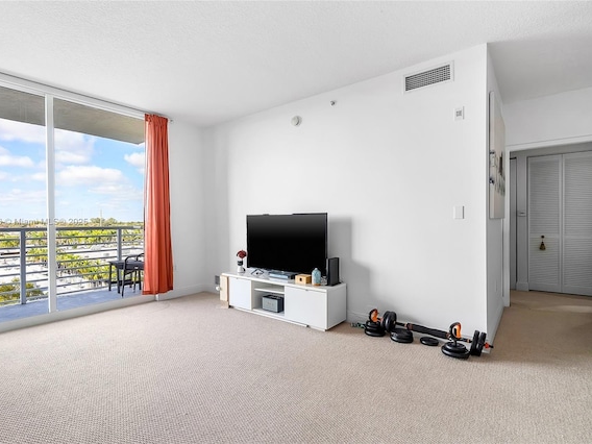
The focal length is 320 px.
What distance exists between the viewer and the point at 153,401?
1.94 meters

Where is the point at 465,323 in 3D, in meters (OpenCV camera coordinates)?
(1.50, 0.90, 2.89)

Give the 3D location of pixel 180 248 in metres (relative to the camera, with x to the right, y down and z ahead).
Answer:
(-1.76, 0.41, 4.85)

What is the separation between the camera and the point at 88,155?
4165mm

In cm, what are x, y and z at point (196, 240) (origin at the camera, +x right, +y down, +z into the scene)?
(-159, 29, 507)

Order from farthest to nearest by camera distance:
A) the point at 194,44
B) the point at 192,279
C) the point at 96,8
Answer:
the point at 192,279 → the point at 194,44 → the point at 96,8

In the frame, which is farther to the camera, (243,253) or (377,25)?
(243,253)

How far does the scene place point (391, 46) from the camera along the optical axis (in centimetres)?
277

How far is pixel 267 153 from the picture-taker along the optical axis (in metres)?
4.34

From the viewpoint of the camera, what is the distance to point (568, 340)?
301cm

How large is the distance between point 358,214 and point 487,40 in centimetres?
188

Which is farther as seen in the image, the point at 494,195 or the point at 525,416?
the point at 494,195

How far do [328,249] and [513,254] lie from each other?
11.3 feet

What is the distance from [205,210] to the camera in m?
5.20

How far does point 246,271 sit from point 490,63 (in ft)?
11.7

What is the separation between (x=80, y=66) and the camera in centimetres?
299

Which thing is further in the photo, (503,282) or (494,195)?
(503,282)

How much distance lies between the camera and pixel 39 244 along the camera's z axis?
3949 millimetres

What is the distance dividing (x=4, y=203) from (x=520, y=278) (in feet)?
23.2

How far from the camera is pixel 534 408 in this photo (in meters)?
1.90

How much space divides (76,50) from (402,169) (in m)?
3.15

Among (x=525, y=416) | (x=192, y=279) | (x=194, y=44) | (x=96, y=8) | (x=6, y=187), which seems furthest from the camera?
(x=192, y=279)

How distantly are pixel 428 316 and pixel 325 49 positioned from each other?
2619 mm
